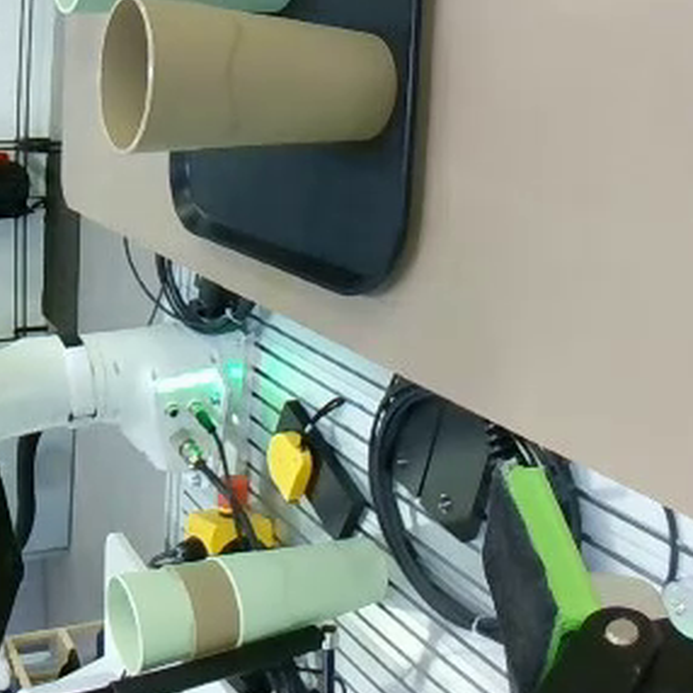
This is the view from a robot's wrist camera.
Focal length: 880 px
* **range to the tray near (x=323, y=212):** 57.9 centimeters
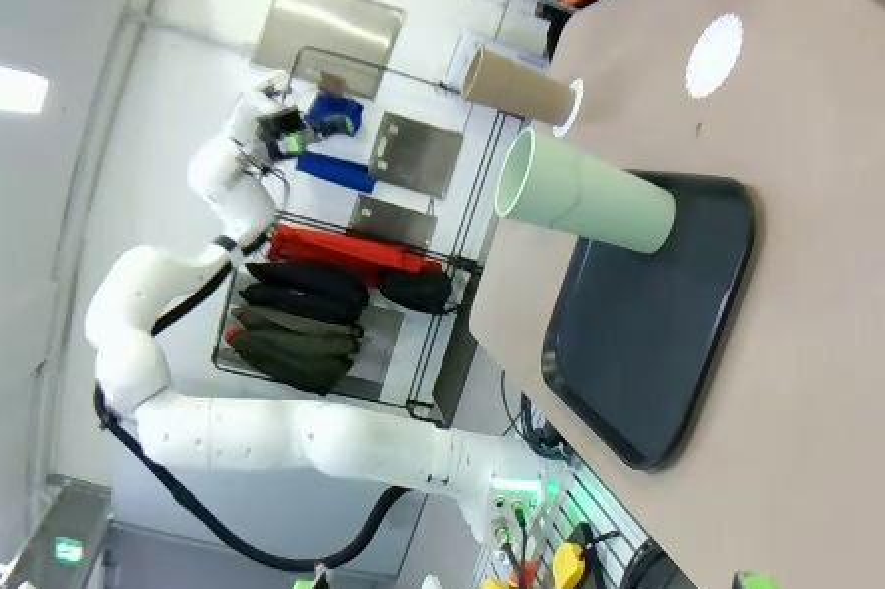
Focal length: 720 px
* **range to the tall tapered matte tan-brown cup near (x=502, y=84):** 96.6 centimeters
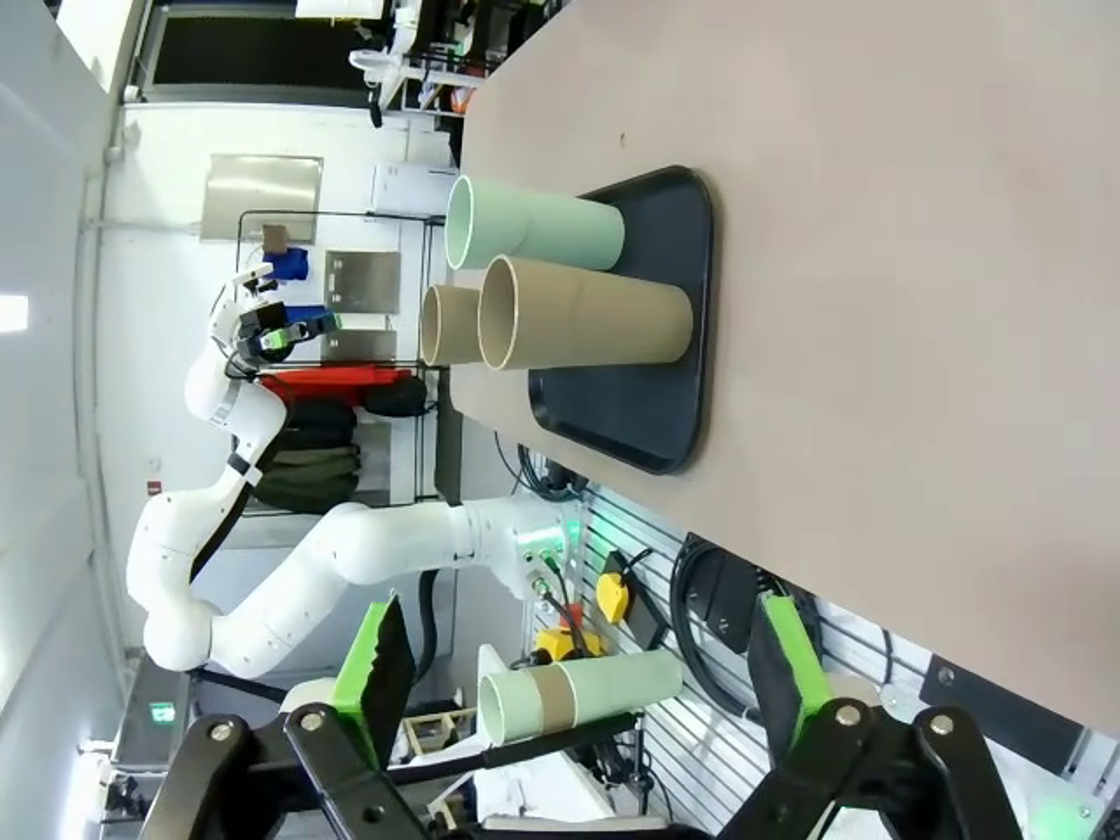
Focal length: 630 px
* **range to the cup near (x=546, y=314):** 43.5 centimeters
